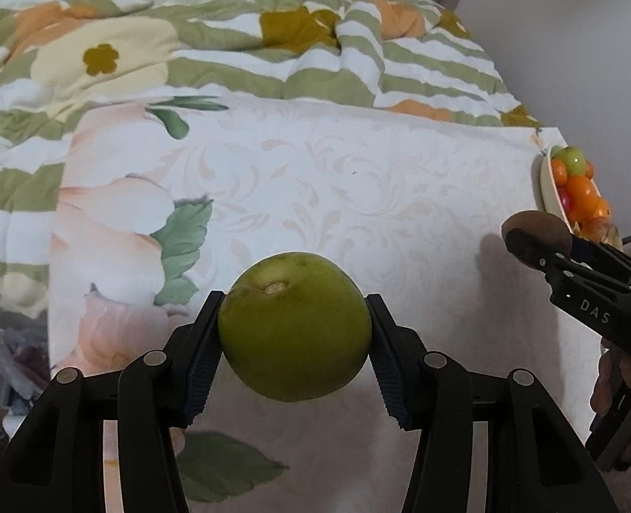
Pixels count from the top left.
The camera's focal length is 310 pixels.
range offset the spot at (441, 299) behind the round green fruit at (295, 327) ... 131 mm
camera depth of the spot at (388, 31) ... 623 mm
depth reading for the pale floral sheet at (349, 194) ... 217 mm
